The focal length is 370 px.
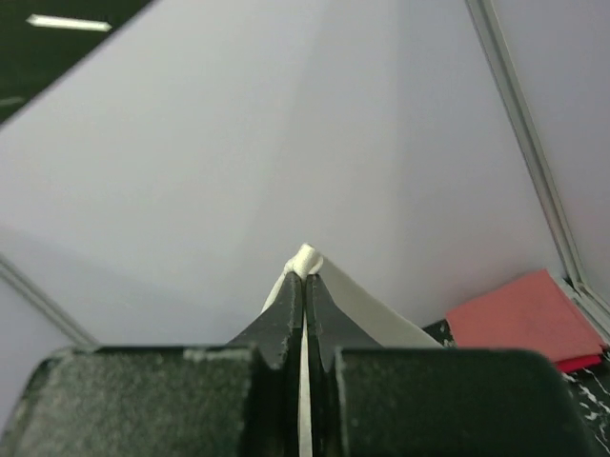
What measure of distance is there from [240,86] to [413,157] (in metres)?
0.375

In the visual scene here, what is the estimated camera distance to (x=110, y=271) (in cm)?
93.1

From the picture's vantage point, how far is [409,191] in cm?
80.7

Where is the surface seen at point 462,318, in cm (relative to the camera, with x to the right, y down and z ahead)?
(35.2, 19.7, 85.1)

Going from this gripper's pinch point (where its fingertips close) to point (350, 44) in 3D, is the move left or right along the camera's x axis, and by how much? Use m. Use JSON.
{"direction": "right", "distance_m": 0.078}

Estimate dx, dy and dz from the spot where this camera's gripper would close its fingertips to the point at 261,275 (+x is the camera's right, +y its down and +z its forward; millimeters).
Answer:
(-114, 87, 772)

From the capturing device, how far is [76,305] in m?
0.987

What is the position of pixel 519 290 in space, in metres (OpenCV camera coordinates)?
(0.473, 0.131, 0.830)

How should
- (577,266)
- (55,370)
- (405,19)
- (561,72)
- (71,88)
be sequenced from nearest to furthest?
(55,370), (561,72), (405,19), (71,88), (577,266)

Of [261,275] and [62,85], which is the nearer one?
[62,85]

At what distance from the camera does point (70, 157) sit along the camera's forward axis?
0.794 m

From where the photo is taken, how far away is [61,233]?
88.4cm

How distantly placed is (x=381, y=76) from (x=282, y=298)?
2.253ft

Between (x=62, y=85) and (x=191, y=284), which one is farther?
(x=191, y=284)

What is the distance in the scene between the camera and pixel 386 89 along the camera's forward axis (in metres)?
0.715

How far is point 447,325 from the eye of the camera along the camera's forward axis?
934 mm

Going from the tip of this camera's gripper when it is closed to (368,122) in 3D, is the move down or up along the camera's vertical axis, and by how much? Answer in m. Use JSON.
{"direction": "up", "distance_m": 0.240}

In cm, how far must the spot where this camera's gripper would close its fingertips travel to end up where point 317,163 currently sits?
65.8

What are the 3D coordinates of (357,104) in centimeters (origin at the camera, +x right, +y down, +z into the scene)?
(9.6, -25.1, 73.0)

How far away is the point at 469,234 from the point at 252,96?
0.560 metres

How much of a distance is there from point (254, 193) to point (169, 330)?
0.483 meters

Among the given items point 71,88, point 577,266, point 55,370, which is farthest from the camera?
point 577,266

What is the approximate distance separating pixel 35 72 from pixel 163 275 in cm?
50.8

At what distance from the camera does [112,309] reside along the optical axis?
3.246 ft

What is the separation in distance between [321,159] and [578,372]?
63.0cm

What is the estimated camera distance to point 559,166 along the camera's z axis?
0.711 meters

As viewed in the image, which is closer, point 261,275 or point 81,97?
point 81,97
